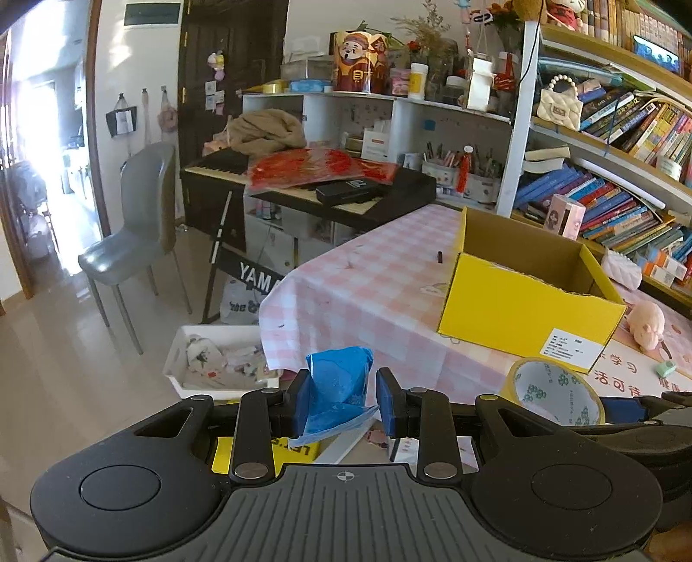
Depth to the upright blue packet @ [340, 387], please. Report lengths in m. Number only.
0.138
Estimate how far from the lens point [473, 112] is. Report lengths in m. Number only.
0.755
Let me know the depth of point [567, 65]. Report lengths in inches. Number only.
20.2
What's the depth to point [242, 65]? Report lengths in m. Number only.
1.437
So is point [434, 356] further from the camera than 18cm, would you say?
yes
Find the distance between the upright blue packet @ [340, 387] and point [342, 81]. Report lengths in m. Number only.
1.102
